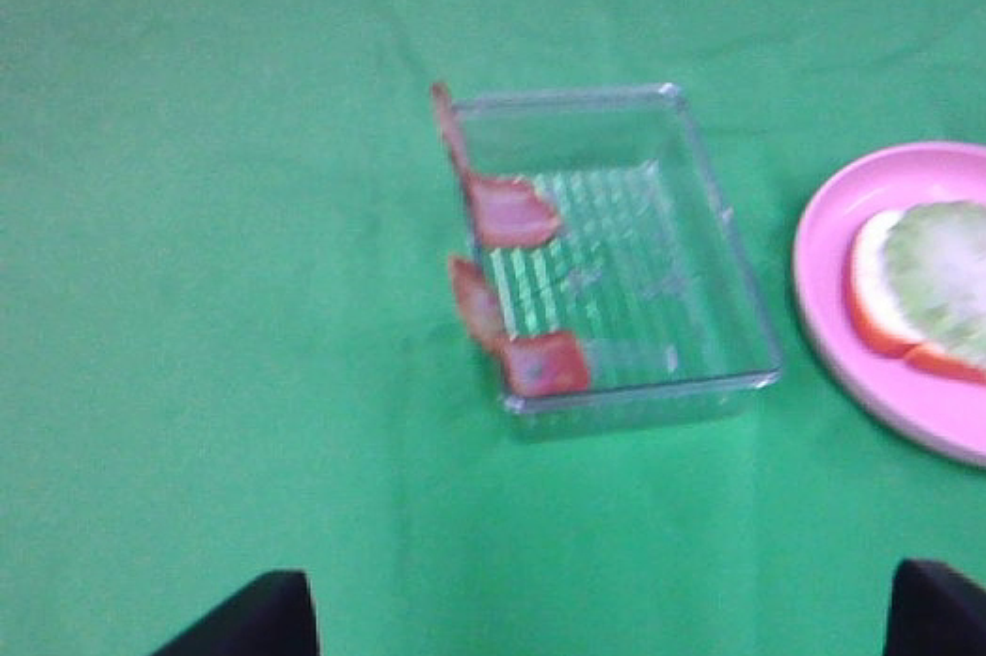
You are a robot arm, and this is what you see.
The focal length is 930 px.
(1) In the photo, do the fingertips sit to the right or to the left of the plate seen at (985,427)?
(a) right
(b) left
Solution: b
(2) From the gripper's fingertips, is the orange crust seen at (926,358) at most 90 centimetres away in a straight line?
(a) Yes
(b) No
Solution: a
(3) Would the fingertips go beyond being level with the plate seen at (985,427) if the gripper moved 60 centimetres the way it points?
(a) Yes
(b) No
Solution: a
